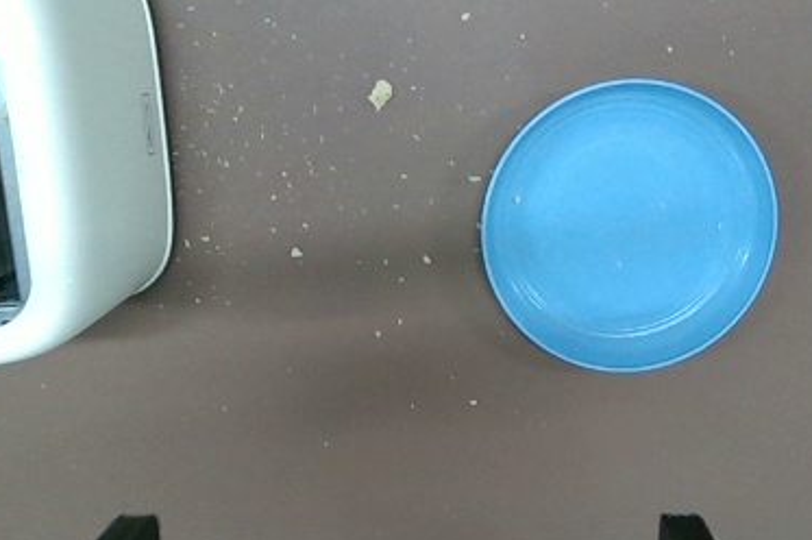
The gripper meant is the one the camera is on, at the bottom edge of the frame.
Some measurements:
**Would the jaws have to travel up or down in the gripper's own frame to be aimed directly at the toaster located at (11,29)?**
up

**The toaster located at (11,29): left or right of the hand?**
left

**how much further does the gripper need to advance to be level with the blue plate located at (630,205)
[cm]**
41.9 cm

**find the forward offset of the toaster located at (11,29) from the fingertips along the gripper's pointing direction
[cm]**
24.0 cm

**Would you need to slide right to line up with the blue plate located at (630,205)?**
yes

